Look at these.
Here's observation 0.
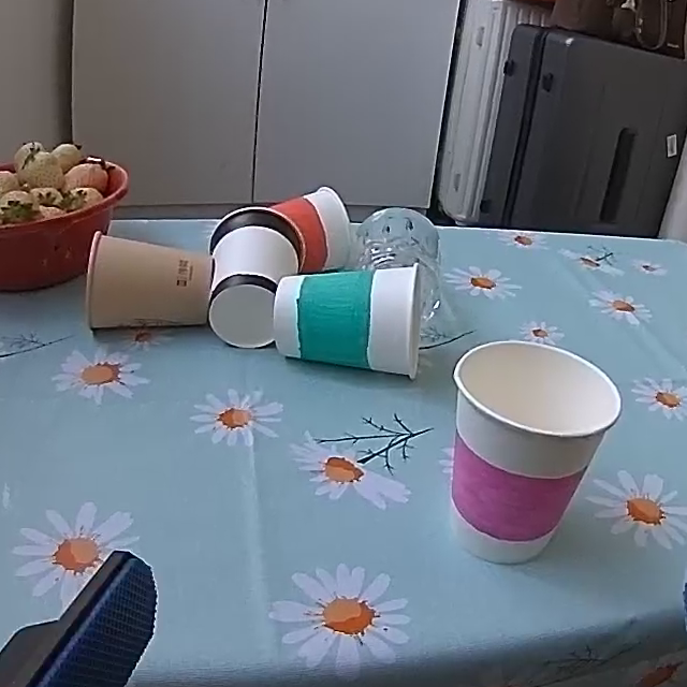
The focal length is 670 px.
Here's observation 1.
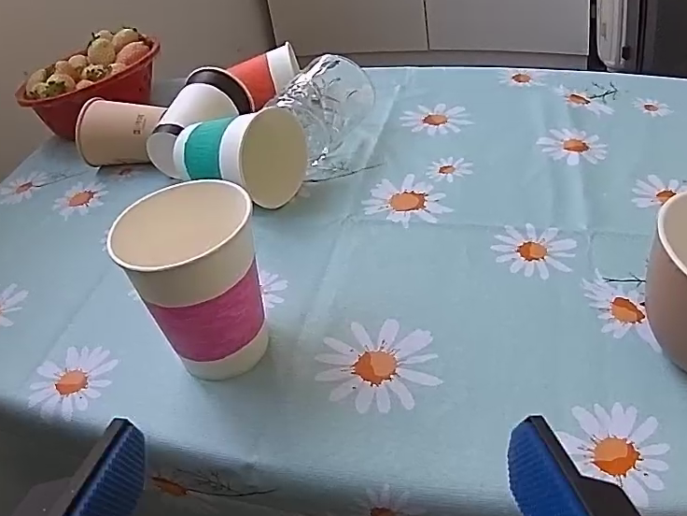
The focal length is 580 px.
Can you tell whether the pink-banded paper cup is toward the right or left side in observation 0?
Right
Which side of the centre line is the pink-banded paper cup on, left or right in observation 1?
Left
